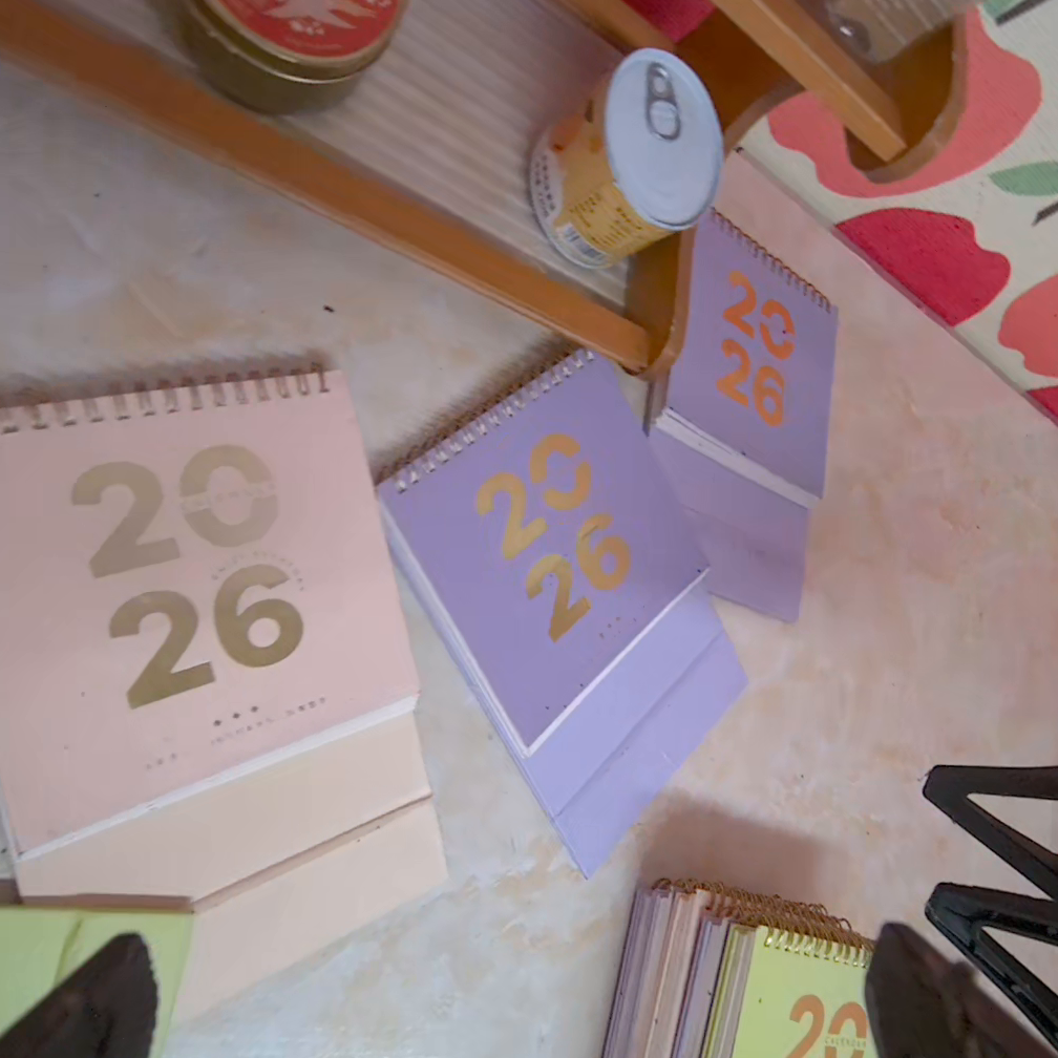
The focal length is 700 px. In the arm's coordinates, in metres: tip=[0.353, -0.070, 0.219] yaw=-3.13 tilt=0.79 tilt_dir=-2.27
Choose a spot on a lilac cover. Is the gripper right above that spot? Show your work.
Lilac cover: pixel (537, 673)
Going straight down, the gripper lands at: (204, 752)
Gap right in the image ≈ 0.154 m
Gap up in the image ≈ 0.024 m
Image right, in the arm's axes = (cos(yaw), sin(yaw)) = (cos(-3.13), sin(-3.13)) = (-1.000, -0.012)
Image up, in the arm's axes = (-sin(yaw), cos(yaw)) = (0.012, -1.000)
Move = gap right × image right + gap up × image up = 0.154 × (-1.000, -0.012) + 0.024 × (0.012, -1.000) = (-0.154, -0.026) m
Target = tip + move = (0.353, -0.070) + (-0.154, -0.026) = (0.199, -0.096) m
Length of the move = √((-0.154)² + (-0.026)²) = 0.156 m
Lined up (within 0.02 m)? 0.156 ≥ 0.02, so no
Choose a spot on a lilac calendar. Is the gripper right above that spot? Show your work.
Lilac calendar: pixel (545, 546)
Going straight down, the gripper lands at: (204, 752)
Gap right in the image ≈ 0.156 m
Gap up in the image ≈ 0.083 m
Image right, in the arm's axes = (cos(yaw), sin(yaw)) = (cos(-3.13), sin(-3.13)) = (-1.000, -0.012)
Image up, in the arm's axes = (-sin(yaw), cos(yaw)) = (0.012, -1.000)
Move = gap right × image right + gap up × image up = 0.156 × (-1.000, -0.012) + 0.083 × (0.012, -1.000) = (-0.155, -0.085) m
Target = tip + move = (0.353, -0.070) + (-0.155, -0.085) = (0.198, -0.155) m
Length of the move = √((-0.155)² + (-0.085)²) = 0.177 m
Lined up (within 0.02 m)? 0.177 ≥ 0.02, so no
